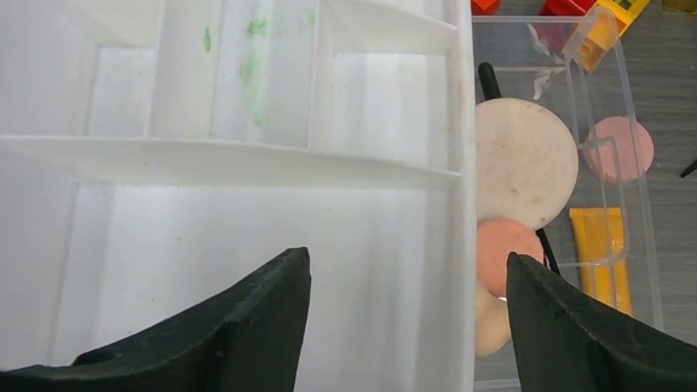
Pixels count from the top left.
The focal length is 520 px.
If the gripper travels 0.08 m the way it's pointing, do its fingertips pass the point level with the round peach compact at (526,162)?
Answer:
no
Does the round peach compact need to be pushed right or left to be horizontally centred in the photo?
Answer:
left
What depth direction, closer to the camera or farther from it, takes the round peach compact to the white divided plastic organizer tray at (199,111)?
Answer:
closer
From the camera's view, to reach the white divided plastic organizer tray at (199,111), which way must the round peach compact travel horizontally?
Answer:
left
